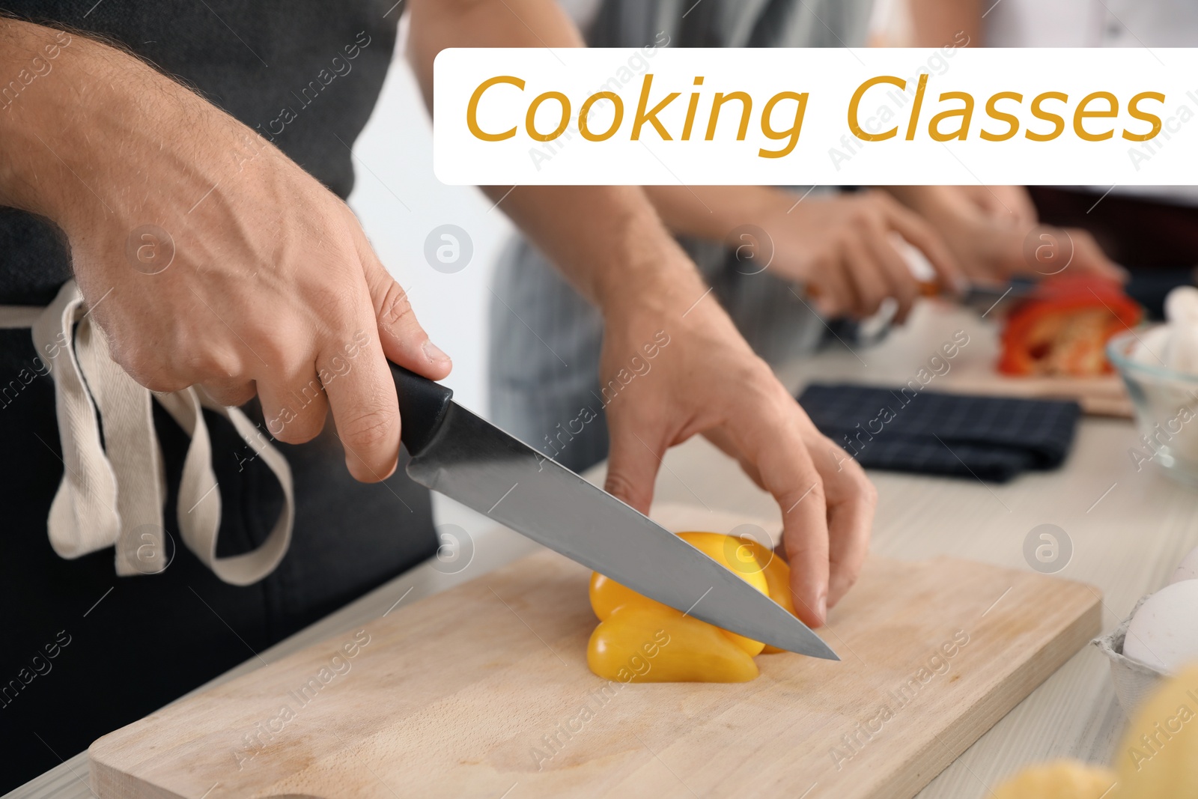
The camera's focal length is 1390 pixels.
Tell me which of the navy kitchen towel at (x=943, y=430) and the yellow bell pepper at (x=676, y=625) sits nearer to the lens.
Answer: yellow bell pepper
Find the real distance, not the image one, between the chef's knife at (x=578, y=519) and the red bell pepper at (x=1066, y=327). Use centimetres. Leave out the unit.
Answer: 58.4
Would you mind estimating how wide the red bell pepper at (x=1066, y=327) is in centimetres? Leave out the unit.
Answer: 7.7
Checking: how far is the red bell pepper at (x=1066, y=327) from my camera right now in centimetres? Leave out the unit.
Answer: 101.6
